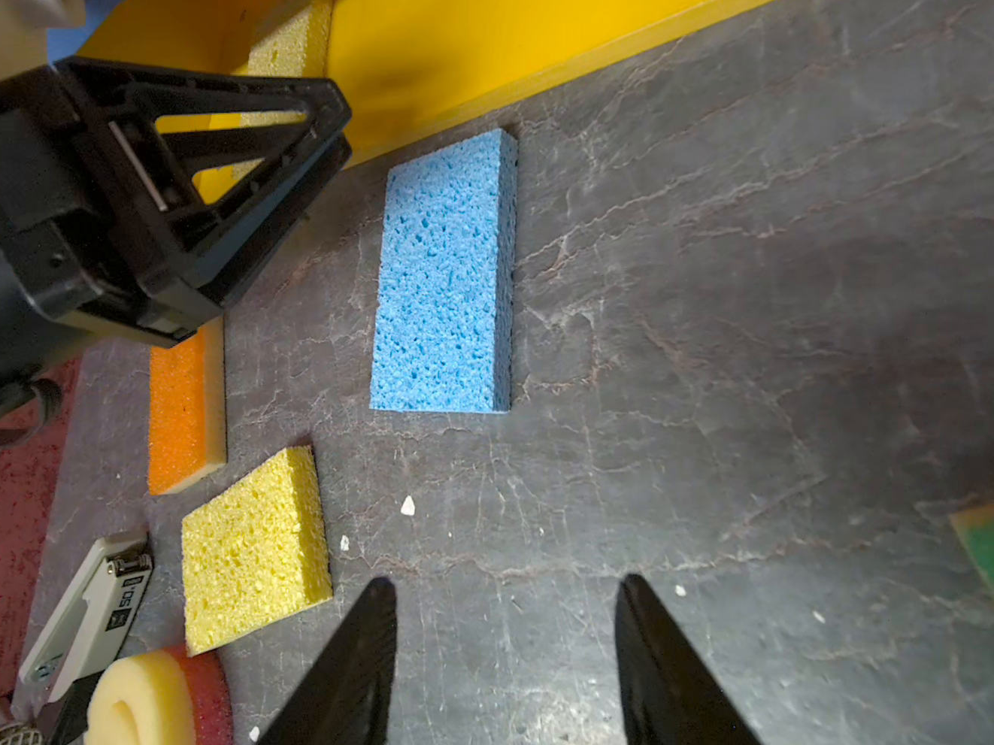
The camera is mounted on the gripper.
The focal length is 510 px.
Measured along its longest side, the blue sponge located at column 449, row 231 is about 4.7 in.
